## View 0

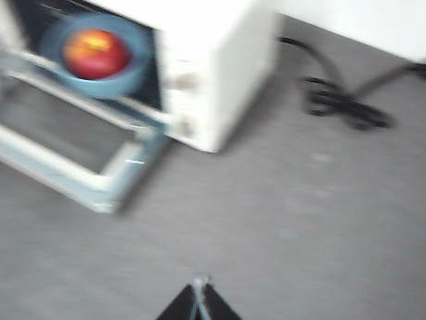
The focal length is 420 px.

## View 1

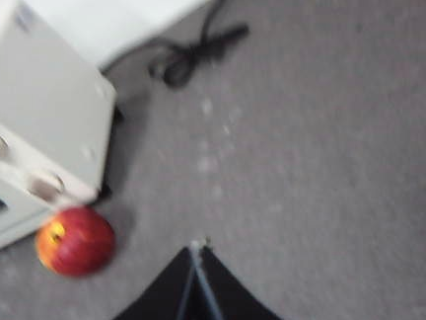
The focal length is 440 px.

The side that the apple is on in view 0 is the left.
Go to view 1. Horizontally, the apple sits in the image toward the left.
